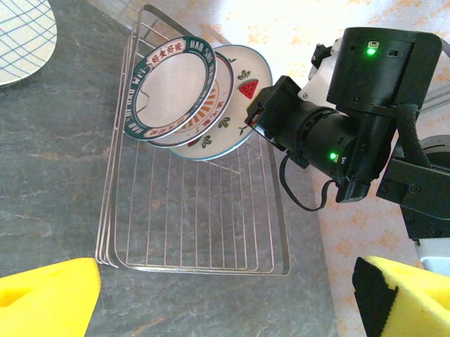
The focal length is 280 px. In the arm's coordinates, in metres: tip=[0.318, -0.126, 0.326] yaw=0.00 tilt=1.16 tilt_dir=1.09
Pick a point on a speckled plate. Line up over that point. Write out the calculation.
Speckled plate: pixel (213, 109)
Where the gripper would land: (11, 303)
Gap right in the image ~ 0.140 m
Gap up in the image ~ 0.254 m
Image right, in the arm's axes = (cos(yaw), sin(yaw)) = (cos(0.00), sin(0.00)) = (1.000, 0.000)
Image up, in the arm's axes = (-sin(yaw), cos(yaw)) = (0.000, 1.000)
Move = gap right * image right + gap up * image up = 0.140 * (1.000, 0.000) + 0.254 * (0.000, 1.000) = (0.140, 0.254) m
New position = tip + move = (0.318, -0.126) + (0.140, 0.254) = (0.458, 0.128) m
Distance to move = sqrt(0.140**2 + 0.254**2) = 0.290 m
Lined up before the move (within 0.02 m)? 0.290 >= 0.02, so no
